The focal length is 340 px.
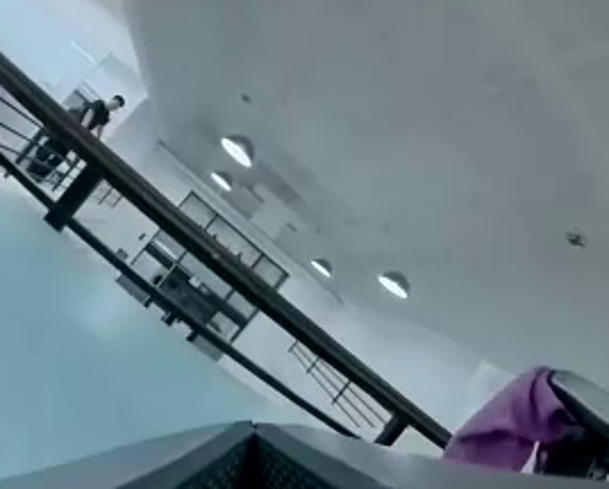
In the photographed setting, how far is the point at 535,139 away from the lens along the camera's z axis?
2799 millimetres

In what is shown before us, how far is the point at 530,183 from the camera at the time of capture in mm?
3159

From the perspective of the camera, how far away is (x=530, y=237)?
3.614 m

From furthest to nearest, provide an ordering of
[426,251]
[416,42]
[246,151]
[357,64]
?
[426,251], [246,151], [357,64], [416,42]

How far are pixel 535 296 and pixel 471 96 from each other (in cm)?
284.1

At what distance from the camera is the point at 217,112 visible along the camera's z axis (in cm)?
534.8

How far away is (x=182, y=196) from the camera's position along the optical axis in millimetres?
7614

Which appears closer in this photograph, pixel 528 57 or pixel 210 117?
pixel 528 57

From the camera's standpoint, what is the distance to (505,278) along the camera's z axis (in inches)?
170.91

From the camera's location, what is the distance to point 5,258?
453mm

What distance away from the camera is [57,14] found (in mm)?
4031

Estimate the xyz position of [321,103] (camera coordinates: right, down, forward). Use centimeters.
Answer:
(23.2, -172.4, 403.7)

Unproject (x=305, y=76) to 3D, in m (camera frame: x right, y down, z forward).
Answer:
(0.045, -1.983, 3.811)

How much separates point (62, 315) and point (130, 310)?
29.1cm

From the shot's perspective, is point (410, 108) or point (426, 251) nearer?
point (410, 108)

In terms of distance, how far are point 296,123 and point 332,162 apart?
29.66 inches

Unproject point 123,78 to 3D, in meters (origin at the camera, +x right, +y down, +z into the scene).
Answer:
(-2.868, -2.723, 4.749)

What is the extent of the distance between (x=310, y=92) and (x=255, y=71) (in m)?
0.805

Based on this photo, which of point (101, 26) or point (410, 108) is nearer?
point (410, 108)

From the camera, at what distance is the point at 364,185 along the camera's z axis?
482.0cm

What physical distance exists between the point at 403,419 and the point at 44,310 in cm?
130.7

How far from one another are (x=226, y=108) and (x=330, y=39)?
2.432 m

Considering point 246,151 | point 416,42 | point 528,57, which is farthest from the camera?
point 246,151
